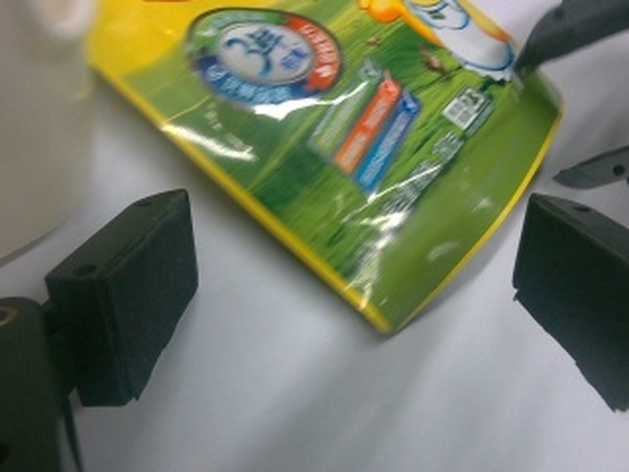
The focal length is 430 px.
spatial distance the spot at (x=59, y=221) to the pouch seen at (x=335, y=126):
6.8cm.
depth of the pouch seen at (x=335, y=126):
11.1cm.
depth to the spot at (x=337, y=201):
10.6cm.
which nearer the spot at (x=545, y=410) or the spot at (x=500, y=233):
The spot at (x=545, y=410).
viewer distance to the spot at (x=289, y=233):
10.4cm.
